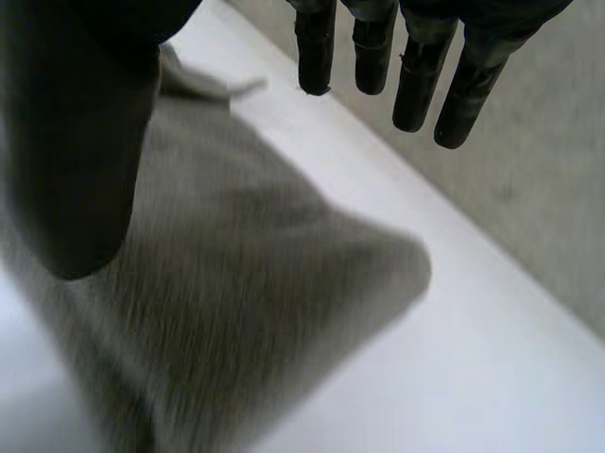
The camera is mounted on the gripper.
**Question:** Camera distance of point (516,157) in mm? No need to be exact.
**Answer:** 588 mm

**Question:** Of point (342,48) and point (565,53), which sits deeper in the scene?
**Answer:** point (342,48)

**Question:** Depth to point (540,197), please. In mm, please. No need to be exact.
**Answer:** 576 mm

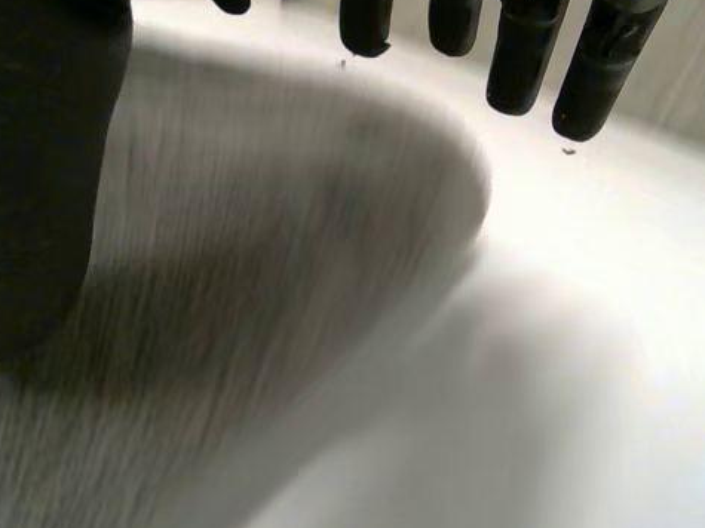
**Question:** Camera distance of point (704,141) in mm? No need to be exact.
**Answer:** 569 mm

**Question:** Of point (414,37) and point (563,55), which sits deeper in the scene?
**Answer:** point (414,37)

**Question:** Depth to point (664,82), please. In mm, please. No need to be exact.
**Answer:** 579 mm

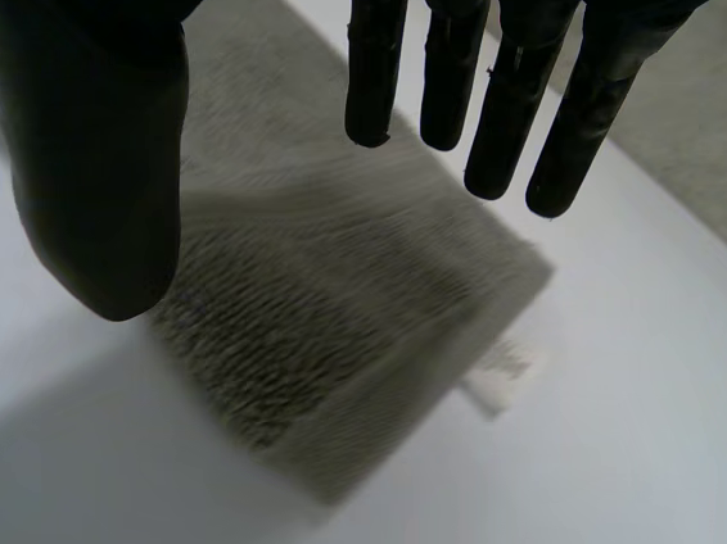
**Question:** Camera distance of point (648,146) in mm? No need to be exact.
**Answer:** 575 mm

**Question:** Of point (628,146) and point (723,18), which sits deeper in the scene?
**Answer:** point (628,146)

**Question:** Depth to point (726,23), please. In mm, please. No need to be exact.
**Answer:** 503 mm

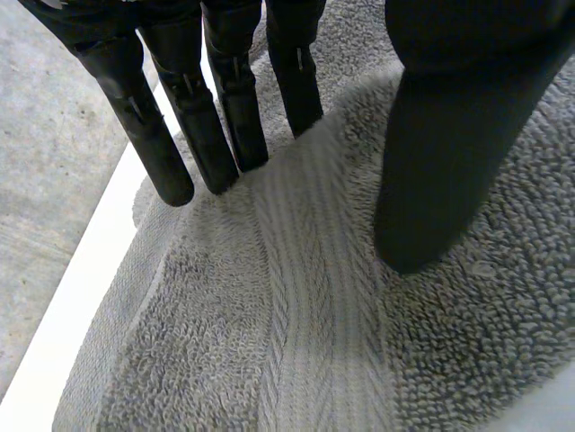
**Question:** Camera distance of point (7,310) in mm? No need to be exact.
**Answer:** 432 mm

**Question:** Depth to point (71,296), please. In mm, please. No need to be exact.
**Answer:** 430 mm

